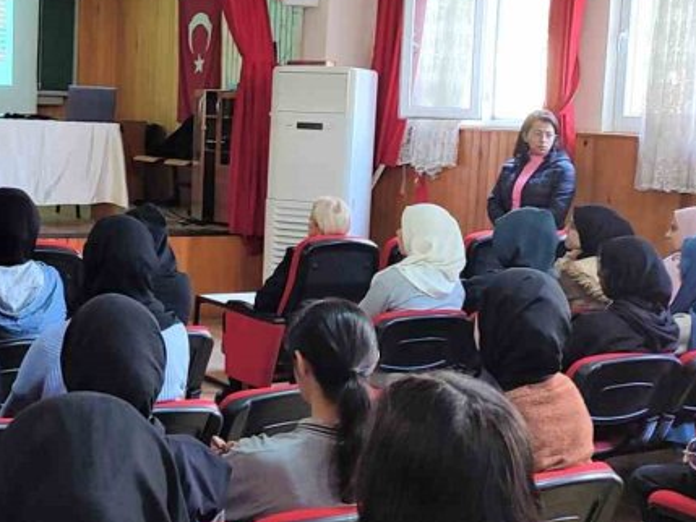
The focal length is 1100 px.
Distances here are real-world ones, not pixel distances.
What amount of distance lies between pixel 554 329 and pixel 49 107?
30.0 ft

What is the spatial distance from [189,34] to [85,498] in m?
8.53

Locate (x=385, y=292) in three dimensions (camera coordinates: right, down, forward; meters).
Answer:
(0.14, 0.12, 4.39)

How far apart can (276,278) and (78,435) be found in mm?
3213

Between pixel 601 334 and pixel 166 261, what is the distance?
1592 mm

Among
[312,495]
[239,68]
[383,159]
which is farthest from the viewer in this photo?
[239,68]

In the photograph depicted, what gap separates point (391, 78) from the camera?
7652mm

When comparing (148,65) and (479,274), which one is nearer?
(479,274)

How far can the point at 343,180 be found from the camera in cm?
729

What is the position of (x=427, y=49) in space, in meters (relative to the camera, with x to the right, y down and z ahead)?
(0.52, -1.41, 7.38)

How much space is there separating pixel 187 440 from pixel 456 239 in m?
2.67

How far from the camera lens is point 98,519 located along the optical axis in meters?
1.52

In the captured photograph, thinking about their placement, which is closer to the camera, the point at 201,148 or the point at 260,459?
the point at 260,459

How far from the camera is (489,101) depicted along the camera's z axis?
757 centimetres

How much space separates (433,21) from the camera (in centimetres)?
738

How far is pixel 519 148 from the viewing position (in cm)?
642

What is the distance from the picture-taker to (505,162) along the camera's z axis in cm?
685

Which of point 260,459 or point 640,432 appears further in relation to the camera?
point 640,432

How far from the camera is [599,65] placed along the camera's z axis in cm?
671

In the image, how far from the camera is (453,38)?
289 inches

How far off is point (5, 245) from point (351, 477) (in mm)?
1712

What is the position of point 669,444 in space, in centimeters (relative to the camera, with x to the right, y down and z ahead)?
(106, 61, 387)

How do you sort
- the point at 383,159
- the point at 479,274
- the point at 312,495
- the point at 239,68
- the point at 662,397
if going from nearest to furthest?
the point at 312,495, the point at 662,397, the point at 479,274, the point at 383,159, the point at 239,68
